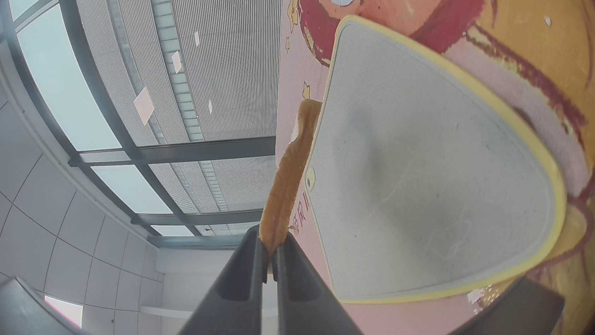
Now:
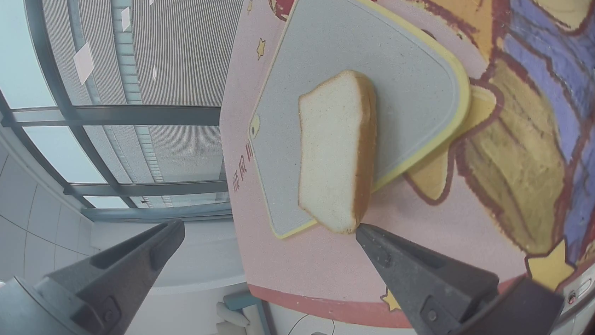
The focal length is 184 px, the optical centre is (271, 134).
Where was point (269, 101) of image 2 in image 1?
[323, 156]
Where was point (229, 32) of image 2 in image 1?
[275, 63]
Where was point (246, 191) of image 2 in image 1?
[307, 238]
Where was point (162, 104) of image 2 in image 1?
[221, 139]
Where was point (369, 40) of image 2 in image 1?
[440, 114]
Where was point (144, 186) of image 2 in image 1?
[209, 215]
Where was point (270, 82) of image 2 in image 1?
[321, 135]
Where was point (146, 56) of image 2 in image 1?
[200, 92]
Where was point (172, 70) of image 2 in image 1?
[227, 107]
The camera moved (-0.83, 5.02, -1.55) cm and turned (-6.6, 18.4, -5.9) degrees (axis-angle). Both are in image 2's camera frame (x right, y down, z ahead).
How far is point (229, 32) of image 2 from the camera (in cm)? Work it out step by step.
In image 1: (275, 63)
Lens distortion: too large to triangulate
Estimated depth ≈ 113.8 cm
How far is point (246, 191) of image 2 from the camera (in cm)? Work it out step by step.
In image 1: (307, 238)
Lens distortion: too large to triangulate
Estimated depth ≈ 37.4 cm
